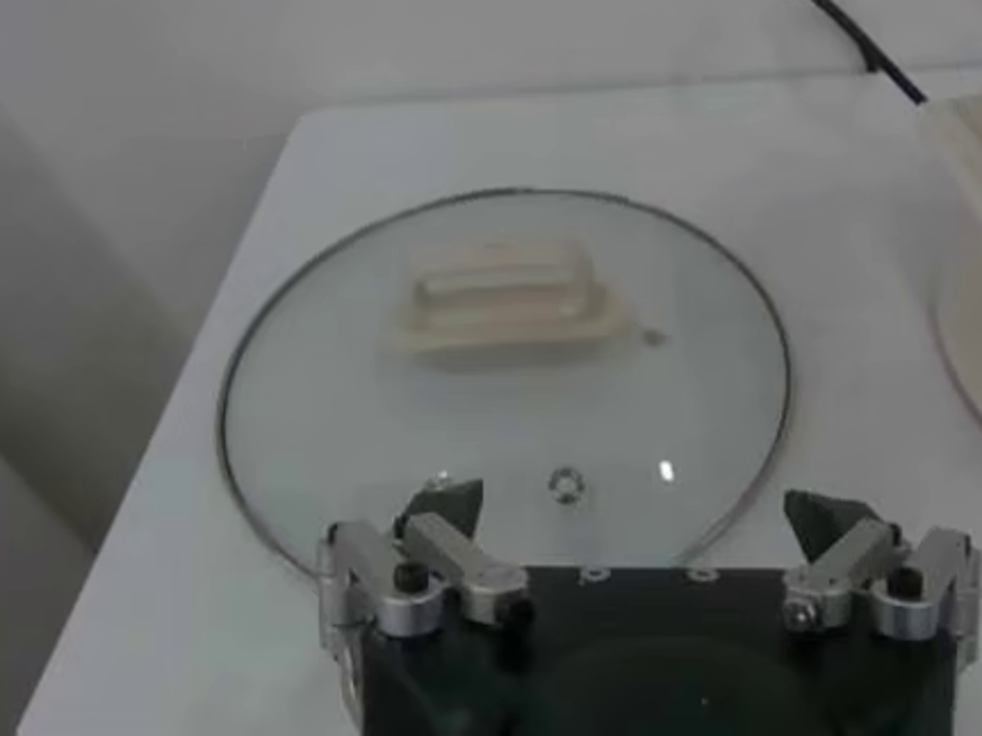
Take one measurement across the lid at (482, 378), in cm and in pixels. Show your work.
Actual size ~ 27.9 cm
Endpoints: (227, 383), (790, 373)
Size in the image = sqrt((790 - 227)**2 + (383 - 373)**2) = 563 px
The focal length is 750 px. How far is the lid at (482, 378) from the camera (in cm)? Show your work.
Depth = focal length * actual size / size in the image = 750 * 27.9 / 563 = 37.2 cm
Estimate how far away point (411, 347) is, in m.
0.350
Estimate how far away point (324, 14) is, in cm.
53.3
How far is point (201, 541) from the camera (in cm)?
31.3
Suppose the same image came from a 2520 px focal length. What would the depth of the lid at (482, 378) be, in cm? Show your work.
Depth = focal length * actual size / size in the image = 2520 * 27.9 / 563 = 124.9 cm
